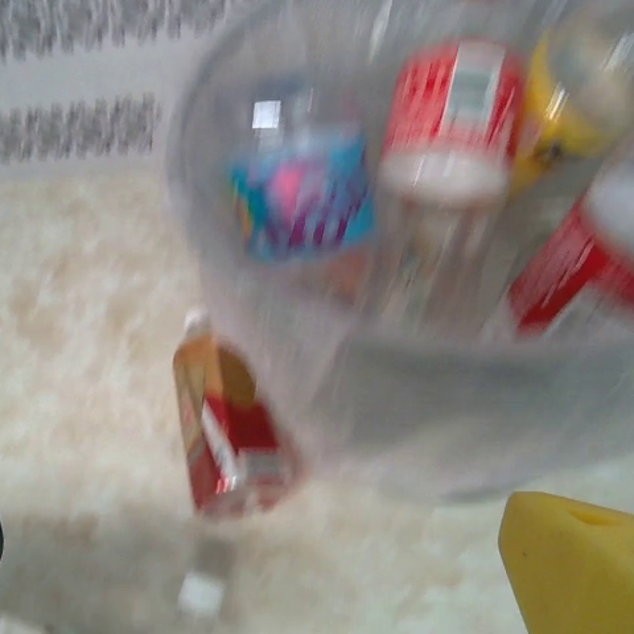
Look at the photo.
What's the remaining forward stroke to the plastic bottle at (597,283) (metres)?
0.099 m
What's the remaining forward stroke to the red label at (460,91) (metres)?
0.175 m
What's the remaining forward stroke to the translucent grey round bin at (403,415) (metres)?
0.057 m
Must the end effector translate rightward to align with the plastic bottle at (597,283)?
yes
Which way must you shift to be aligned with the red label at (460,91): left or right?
right
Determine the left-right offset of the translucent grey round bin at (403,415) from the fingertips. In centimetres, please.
right: 4.6 cm
